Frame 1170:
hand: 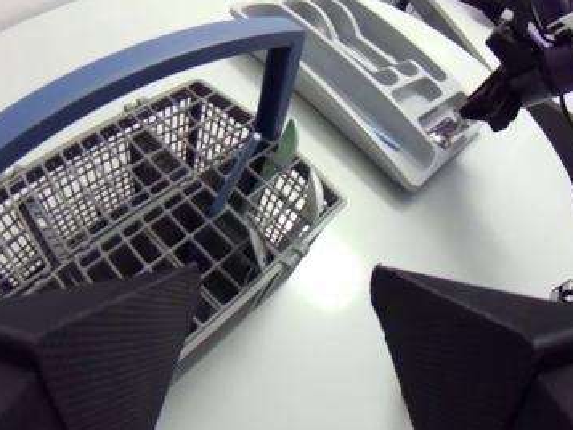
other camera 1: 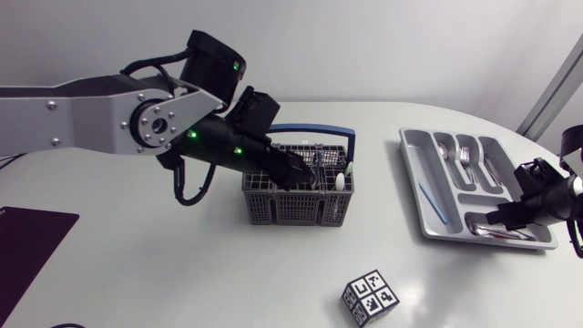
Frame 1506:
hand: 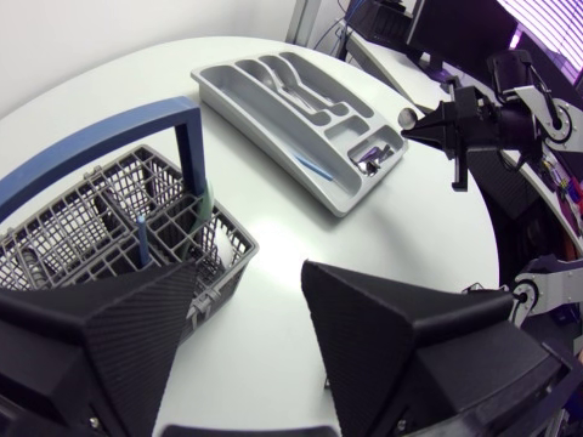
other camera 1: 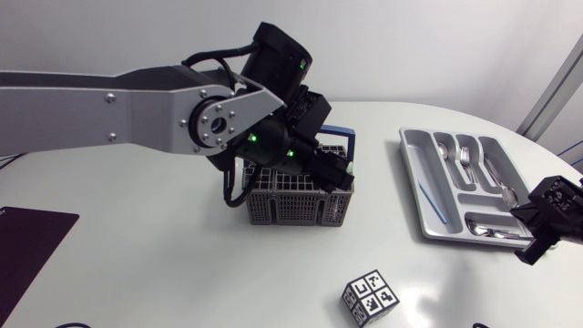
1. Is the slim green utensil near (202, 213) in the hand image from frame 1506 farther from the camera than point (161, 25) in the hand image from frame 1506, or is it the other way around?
Point (161, 25) in the hand image from frame 1506.
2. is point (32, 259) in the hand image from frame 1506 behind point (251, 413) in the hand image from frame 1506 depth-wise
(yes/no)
No.
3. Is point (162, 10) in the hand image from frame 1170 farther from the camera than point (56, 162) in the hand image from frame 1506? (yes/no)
Yes.
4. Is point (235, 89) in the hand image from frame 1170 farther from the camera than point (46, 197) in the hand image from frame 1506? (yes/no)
Yes.
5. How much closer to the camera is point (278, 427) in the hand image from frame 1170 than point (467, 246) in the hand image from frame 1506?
21.2 centimetres.
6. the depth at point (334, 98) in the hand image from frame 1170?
40.7 centimetres.
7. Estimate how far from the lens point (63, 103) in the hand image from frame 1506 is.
36.3 centimetres.
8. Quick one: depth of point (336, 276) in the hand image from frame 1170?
33.7 centimetres.
